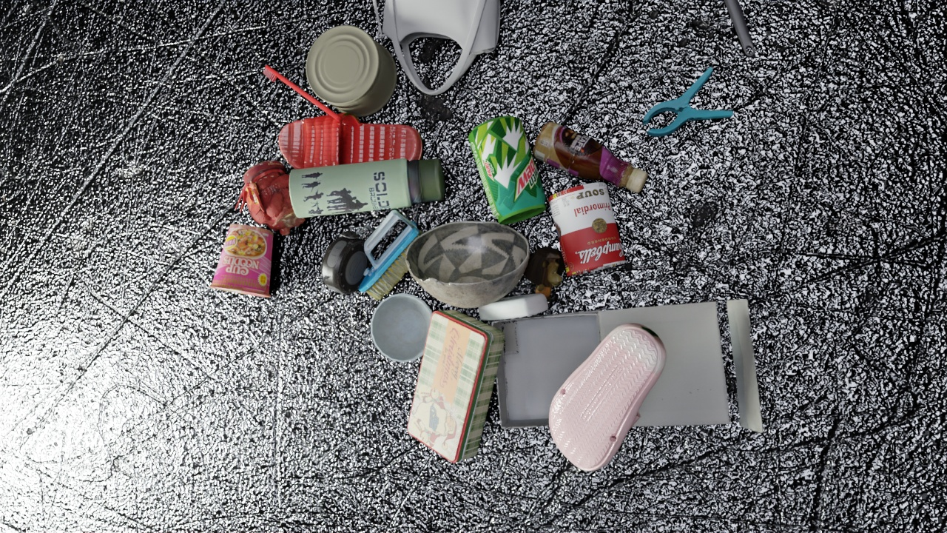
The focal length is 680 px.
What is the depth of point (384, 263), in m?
1.030
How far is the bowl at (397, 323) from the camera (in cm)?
106.5
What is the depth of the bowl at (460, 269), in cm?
99.7
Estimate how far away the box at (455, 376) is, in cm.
100.7
